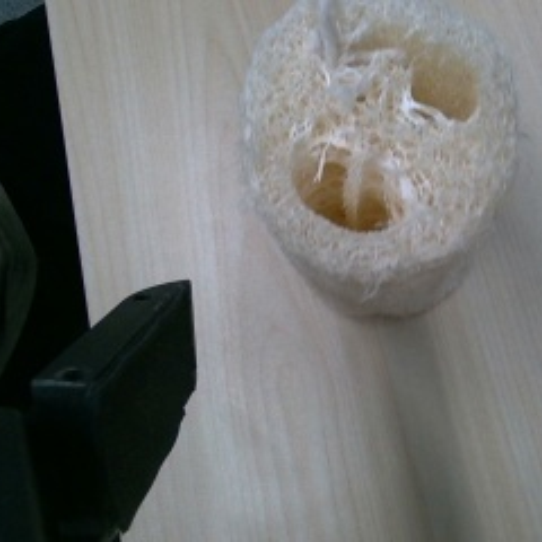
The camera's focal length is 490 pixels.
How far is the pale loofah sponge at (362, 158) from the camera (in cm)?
10.2
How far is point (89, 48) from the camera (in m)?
0.209
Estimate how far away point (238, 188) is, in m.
0.189
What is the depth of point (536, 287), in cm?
16.9
